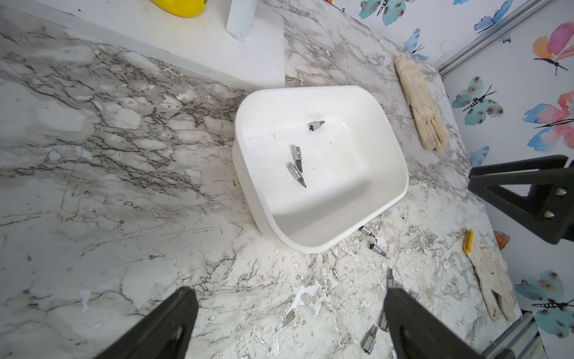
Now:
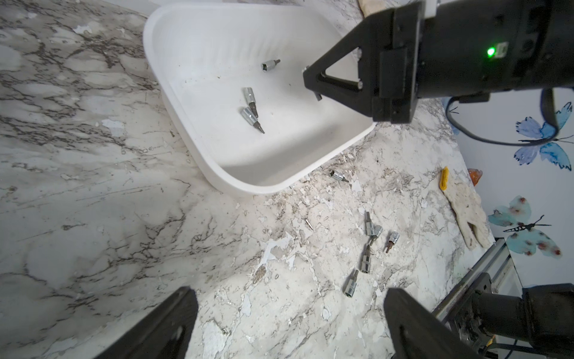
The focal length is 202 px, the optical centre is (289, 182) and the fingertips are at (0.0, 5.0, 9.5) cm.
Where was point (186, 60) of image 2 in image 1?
[252, 124]
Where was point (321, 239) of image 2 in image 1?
[345, 291]
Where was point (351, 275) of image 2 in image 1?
[370, 331]
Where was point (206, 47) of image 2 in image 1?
[270, 115]
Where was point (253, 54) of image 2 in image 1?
[304, 118]
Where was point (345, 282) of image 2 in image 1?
[364, 338]
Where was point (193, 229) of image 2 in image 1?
[241, 269]
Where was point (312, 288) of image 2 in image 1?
[334, 339]
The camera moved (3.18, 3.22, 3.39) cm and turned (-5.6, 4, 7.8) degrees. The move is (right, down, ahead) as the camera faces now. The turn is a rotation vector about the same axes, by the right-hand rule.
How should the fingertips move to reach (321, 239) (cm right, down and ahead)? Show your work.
Match in image 1: (345, 291)
Lens distortion: small
Without the rotation = (345, 291) rotated by (5.6, -4, -7.8) degrees = (340, 258)
Shift in x = 340 - 321 = 19 px
Pixels from centre = 340 - 289 = 51 px
Depth = (focal length × move right - pixels from centre × move ahead) / shift = (202 × 3.18 - 51 × 3.39) / 19 = (642.36 - 172.89) / 19 = 469.47 / 19 = 24.7 cm
Right of the camera ≈ 3.9 cm
Down from the camera ≈ 6.5 cm
Offset = (right, down, depth) - fingertips = (3.9, 6.5, 24.7) - (0.0, 5.0, 9.5) = (3.9, 1.5, 15.2) cm
Would closing now pinch that exact spot? no
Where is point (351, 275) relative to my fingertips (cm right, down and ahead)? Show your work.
Match in image 1: (370, 331)
Lens distortion: small
Without the rotation = (370, 331) rotated by (5.6, -4, -7.8) degrees = (366, 289)
Shift in x = 366 - 351 = 15 px
Pixels from centre = 366 - 289 = 77 px
Depth = (focal length × move right - pixels from centre × move ahead) / shift = (202 × 3.18 - 77 × 3.39) / 15 = (642.36 - 261.03) / 15 = 381.33 / 15 = 25.4 cm
Right of the camera ≈ 7.8 cm
Down from the camera ≈ 10.9 cm
Offset = (right, down, depth) - fingertips = (7.8, 10.9, 25.4) - (0.0, 5.0, 9.5) = (7.8, 5.9, 15.9) cm
Would closing now pinch that exact spot? no
